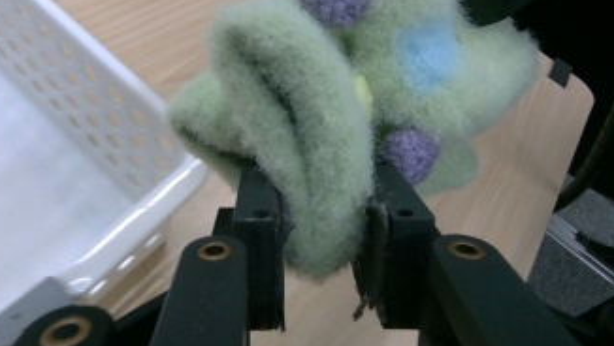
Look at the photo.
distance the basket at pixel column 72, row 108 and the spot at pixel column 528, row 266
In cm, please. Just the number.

29.3

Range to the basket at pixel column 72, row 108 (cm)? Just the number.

19.2

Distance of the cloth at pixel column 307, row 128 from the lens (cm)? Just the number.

8.3

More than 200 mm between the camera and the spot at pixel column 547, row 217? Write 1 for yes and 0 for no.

1

